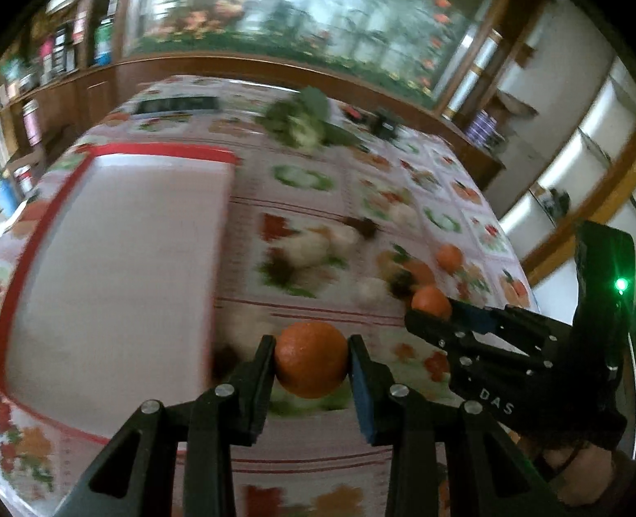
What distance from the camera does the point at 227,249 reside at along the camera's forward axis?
0.21m

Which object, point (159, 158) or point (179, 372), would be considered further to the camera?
point (159, 158)

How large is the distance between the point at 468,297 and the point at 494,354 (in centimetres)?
21.3

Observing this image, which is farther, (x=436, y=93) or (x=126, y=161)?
(x=436, y=93)

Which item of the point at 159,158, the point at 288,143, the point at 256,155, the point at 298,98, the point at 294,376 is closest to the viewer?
the point at 294,376

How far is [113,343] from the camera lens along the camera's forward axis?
131 mm

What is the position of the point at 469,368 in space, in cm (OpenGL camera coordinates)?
(7.5, -5.2, -9.9)

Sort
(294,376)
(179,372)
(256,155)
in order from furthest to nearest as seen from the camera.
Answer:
(256,155) > (179,372) > (294,376)

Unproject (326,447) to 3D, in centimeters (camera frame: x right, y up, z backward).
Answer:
(0.7, -13.3, -14.2)

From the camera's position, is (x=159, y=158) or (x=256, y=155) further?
(x=256, y=155)

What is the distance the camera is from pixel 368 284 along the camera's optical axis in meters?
0.21

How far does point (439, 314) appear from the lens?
0.16 m

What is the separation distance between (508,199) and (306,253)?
5.372 feet

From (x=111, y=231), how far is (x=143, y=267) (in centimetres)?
6.1

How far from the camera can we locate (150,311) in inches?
6.15

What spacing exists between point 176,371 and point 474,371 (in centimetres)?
18.0

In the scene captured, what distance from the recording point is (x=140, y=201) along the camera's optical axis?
0.687ft

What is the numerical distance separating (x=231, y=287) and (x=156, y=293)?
0.06m

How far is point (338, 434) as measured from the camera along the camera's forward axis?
0.15 m

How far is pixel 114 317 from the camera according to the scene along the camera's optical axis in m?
0.14

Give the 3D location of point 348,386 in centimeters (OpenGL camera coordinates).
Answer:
(2.4, -9.8, -17.7)

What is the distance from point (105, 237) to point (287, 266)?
0.18 metres

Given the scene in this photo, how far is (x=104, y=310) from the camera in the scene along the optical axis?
14.0 cm
